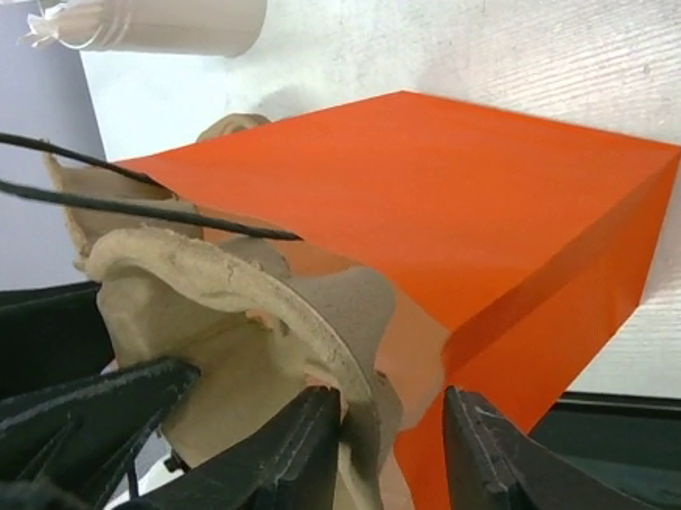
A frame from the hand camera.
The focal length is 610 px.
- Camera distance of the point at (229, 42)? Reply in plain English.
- Roughly 56.3 cm.
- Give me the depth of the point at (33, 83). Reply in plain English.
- Around 77.4 cm.
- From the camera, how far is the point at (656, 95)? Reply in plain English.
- It's roughly 36.4 cm from the lens.
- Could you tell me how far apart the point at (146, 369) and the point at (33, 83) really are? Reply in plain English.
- Looks like 70.0 cm.
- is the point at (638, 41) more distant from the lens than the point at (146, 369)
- yes
